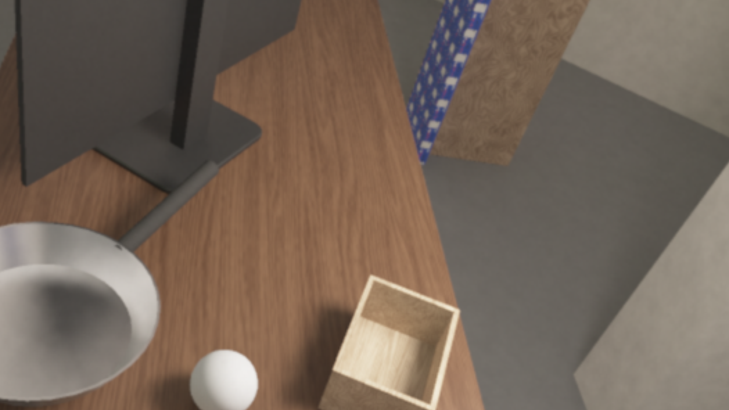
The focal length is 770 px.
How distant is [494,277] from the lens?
2.44 m

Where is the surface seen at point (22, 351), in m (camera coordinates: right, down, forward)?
(-0.347, 0.149, 0.754)

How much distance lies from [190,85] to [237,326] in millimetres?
334

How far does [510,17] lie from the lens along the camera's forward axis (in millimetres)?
2543

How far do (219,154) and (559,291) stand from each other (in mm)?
1652

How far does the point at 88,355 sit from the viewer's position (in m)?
0.77

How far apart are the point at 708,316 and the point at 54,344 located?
1.43 m

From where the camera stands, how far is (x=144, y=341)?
0.76 m

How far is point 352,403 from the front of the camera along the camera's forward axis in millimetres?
789

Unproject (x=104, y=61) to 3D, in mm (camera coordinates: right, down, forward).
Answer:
(-290, -161, 847)

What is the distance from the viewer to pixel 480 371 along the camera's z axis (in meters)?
2.12

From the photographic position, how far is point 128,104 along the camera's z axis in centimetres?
93.1

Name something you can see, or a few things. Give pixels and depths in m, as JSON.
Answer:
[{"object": "pan", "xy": [43, 306], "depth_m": 0.803}, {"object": "monitor", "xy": [148, 17], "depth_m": 0.883}, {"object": "ball", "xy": [223, 384], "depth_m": 0.726}, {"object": "bin", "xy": [392, 358], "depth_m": 0.886}]

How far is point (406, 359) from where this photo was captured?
2.921 feet

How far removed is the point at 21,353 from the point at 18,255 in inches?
5.14
